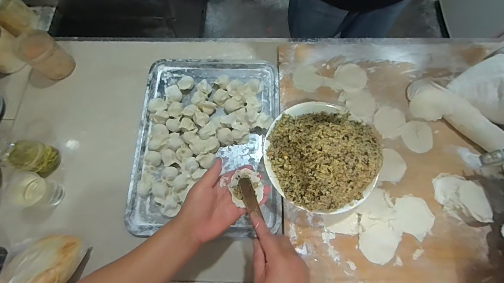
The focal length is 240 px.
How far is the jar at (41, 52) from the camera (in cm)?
61.7
